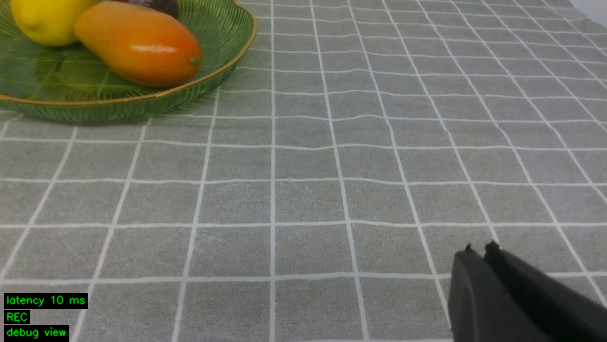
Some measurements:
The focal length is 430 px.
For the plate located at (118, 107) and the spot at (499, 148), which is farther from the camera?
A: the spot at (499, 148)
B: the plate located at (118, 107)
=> A
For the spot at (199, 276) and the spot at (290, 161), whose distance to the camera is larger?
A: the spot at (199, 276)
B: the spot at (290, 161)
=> B
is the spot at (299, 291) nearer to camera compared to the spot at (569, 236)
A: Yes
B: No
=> A
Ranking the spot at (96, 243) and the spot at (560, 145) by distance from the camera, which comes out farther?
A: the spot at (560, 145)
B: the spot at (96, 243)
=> A
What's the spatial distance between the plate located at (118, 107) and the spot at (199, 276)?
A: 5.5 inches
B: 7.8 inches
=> A
